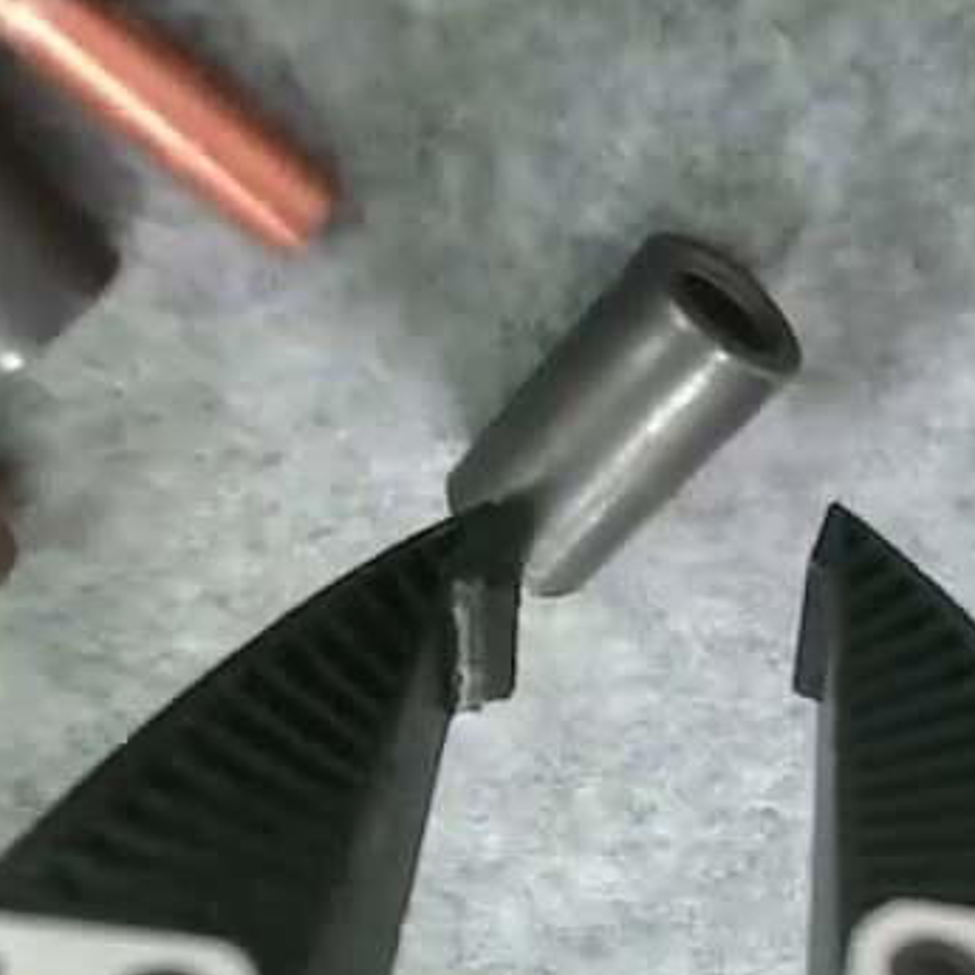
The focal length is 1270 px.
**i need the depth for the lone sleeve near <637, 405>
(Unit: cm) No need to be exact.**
About 11 centimetres from the camera.

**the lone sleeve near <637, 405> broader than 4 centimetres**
no

